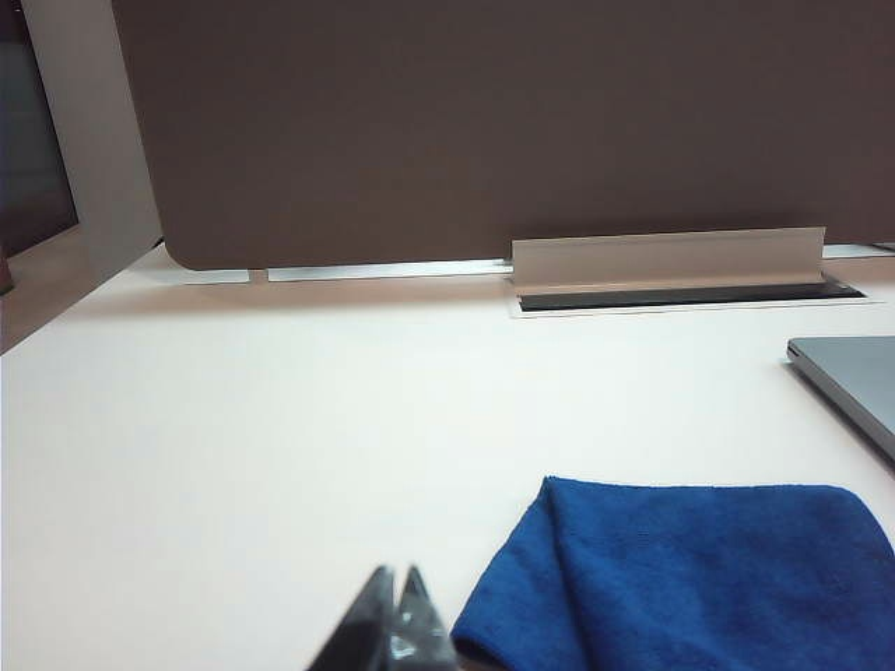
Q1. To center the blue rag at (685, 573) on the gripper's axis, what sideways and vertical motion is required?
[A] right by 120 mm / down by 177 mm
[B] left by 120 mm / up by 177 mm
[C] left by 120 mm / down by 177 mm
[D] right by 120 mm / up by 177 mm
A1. A

